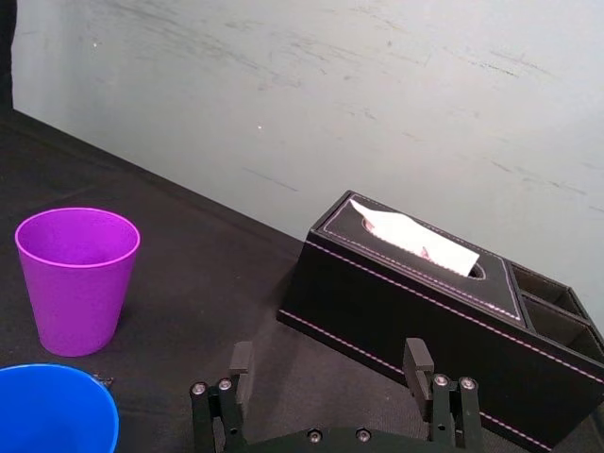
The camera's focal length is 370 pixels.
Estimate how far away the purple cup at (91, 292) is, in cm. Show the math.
Real size ≈ 9.4 cm
Edges: (70, 208), (104, 345)
Apparent size = √((104 − 70)² + (345 − 208)²) = 141 px
Distance from the camera = focal length × real size / apparent size = 370 × 9.4 / 141 = 24.7 cm
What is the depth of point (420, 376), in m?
0.16
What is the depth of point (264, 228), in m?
0.46
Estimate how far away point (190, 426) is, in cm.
22.6
